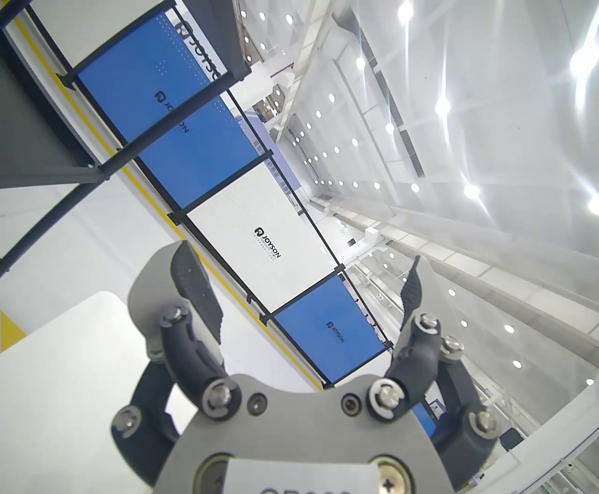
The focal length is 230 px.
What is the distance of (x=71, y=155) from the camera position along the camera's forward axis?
0.38m

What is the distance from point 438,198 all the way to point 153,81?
32.441 feet

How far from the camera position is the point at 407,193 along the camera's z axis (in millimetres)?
10290

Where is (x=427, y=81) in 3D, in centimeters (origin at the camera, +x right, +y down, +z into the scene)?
(394.3, -538.8, 692.4)

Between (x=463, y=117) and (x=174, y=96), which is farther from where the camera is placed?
(x=463, y=117)

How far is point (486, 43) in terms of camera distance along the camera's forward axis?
5077 millimetres

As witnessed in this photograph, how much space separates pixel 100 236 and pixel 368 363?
3.37 meters

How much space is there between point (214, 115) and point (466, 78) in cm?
763.7

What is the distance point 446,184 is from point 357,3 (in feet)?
23.49

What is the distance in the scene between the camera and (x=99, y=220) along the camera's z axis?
1.35 m

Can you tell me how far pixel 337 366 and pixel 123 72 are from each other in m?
4.05

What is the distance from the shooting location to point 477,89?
5.92 meters

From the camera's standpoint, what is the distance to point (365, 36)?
7709mm

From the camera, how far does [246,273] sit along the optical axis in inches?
98.50

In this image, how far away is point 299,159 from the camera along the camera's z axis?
12.76m

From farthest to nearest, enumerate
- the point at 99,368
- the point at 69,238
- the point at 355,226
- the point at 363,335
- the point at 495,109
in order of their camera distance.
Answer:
the point at 355,226 → the point at 495,109 → the point at 363,335 → the point at 69,238 → the point at 99,368

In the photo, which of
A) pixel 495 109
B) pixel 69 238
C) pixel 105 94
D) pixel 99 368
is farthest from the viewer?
pixel 495 109

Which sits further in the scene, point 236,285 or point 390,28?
point 390,28

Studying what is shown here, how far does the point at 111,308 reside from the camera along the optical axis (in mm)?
431

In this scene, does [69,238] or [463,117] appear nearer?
[69,238]

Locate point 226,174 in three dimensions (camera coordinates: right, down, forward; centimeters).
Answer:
(-77.4, -71.6, 218.4)

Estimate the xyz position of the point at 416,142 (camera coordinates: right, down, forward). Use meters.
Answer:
(4.330, -4.068, 8.533)

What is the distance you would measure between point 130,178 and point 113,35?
47.58 inches
